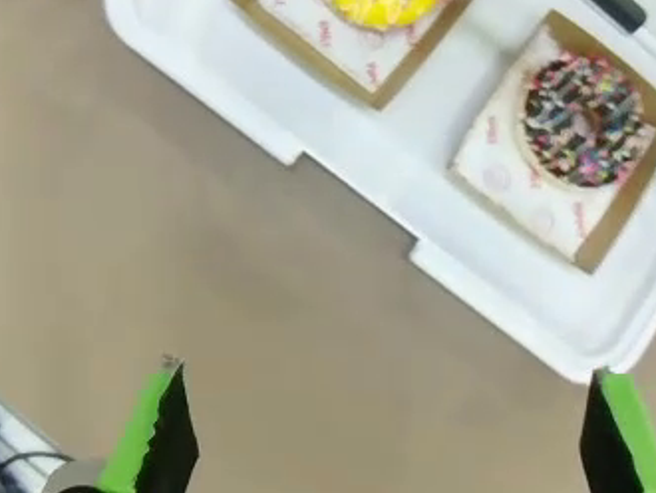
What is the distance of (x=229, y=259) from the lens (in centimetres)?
49.0

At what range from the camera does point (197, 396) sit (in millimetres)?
491

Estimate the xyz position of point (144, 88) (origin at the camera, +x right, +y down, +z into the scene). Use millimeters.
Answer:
(-129, -108, 483)

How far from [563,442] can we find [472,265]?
154 mm

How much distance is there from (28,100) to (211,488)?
303mm

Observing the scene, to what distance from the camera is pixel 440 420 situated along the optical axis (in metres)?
0.502

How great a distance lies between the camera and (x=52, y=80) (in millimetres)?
478

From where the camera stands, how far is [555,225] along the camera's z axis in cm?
50.2

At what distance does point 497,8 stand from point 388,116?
0.116m

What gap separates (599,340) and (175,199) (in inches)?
12.58

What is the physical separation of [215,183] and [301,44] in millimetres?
112

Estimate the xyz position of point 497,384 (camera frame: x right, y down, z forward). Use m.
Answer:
(0.121, 0.101, 0.504)

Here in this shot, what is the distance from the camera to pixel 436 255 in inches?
18.86

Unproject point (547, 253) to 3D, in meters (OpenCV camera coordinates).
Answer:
(0.157, 0.006, 0.502)

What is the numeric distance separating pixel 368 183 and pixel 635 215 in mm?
202

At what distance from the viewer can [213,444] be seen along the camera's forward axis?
492 mm

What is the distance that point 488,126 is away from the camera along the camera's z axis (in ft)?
1.630

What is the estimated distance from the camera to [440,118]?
49.4 cm
